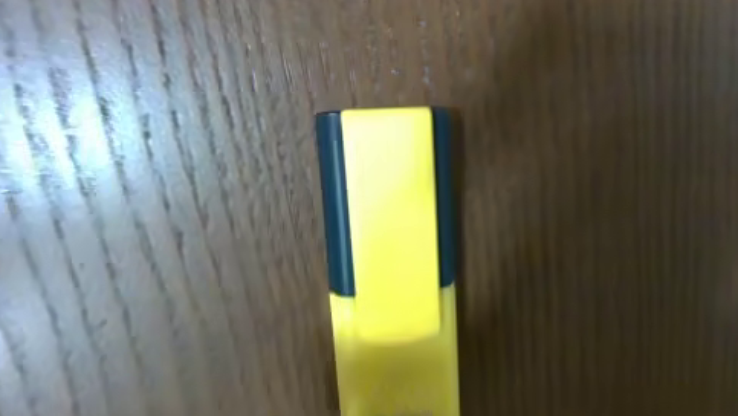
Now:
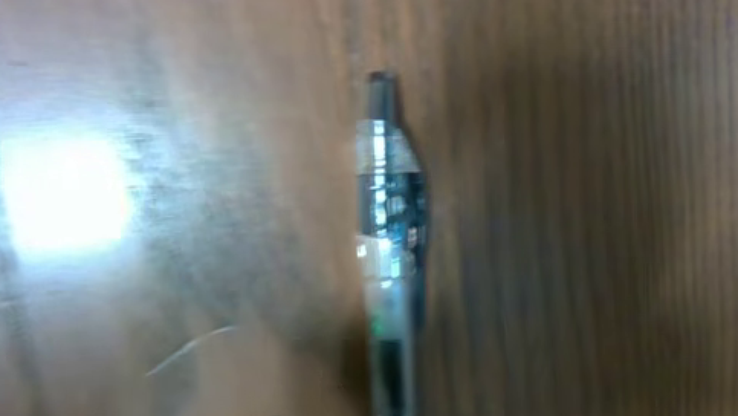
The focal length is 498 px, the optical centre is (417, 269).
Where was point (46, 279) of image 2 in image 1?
out of view
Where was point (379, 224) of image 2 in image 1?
out of view
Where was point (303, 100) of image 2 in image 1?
out of view
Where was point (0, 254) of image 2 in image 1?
out of view
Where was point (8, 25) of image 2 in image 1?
out of view
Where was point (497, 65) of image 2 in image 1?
out of view
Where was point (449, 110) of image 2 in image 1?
out of view
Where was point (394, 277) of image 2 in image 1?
out of view
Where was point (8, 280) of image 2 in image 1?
out of view
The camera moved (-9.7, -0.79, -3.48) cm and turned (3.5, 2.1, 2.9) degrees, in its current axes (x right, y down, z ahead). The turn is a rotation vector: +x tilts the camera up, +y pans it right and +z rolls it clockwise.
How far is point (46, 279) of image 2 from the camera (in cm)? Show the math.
In image 1: out of view, so can't triangulate
Depth ≈ 10.1 cm
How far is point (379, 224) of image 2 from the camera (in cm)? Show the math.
In image 1: out of view, so can't triangulate
Depth ≈ 10.5 cm
